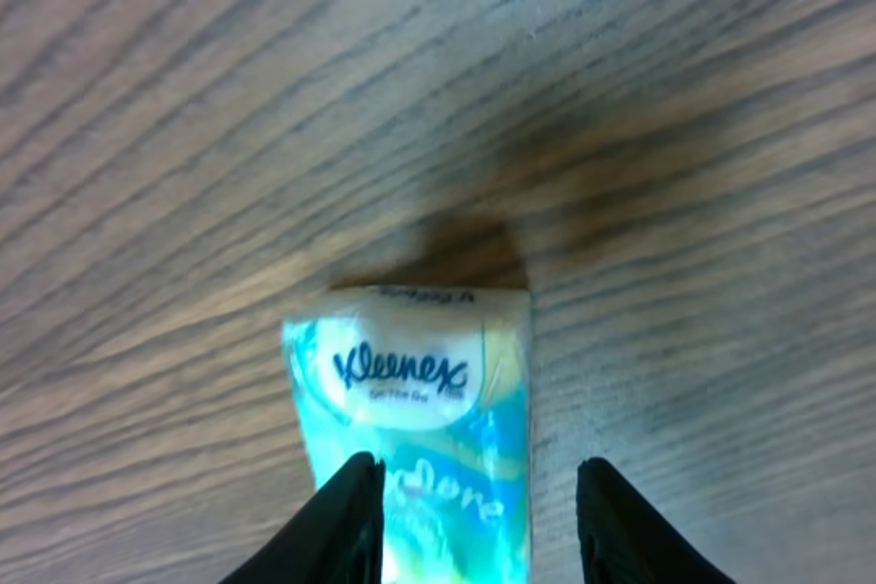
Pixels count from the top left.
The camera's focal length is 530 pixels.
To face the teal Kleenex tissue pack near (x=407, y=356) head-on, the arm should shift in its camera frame up.
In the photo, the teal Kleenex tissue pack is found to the left of the gripper.
